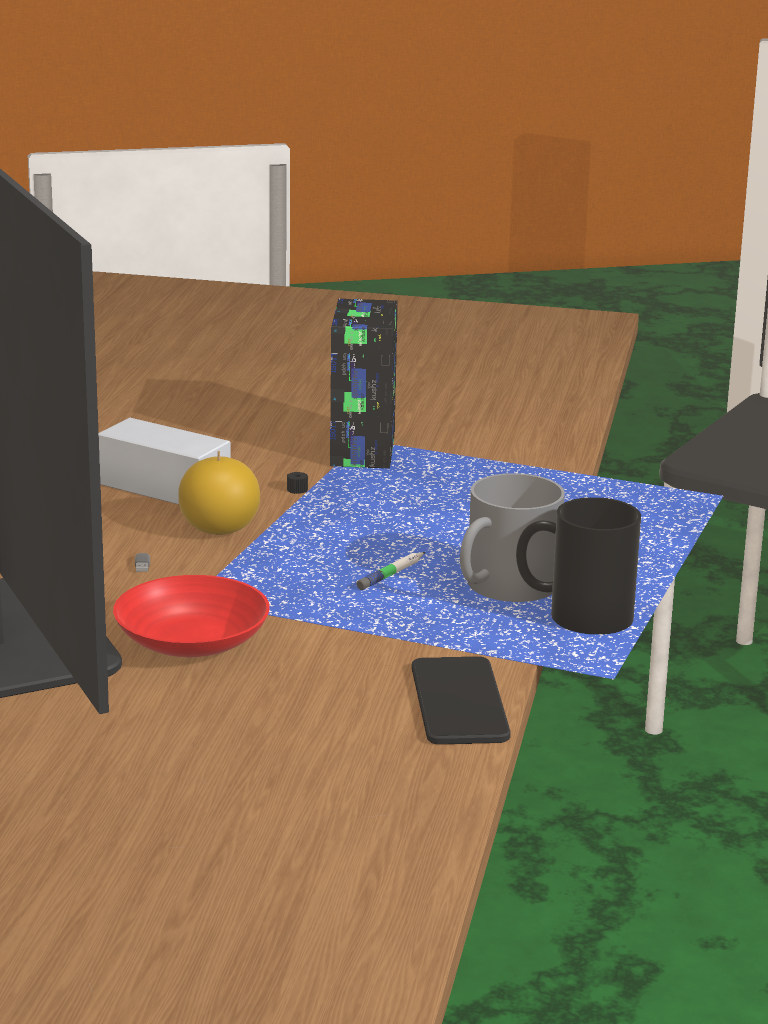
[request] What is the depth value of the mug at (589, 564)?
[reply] ~1.92 m
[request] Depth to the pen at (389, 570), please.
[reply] ~2.05 m
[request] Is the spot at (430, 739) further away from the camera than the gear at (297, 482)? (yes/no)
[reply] no
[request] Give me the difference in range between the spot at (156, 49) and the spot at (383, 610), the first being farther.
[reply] ~3.27 m
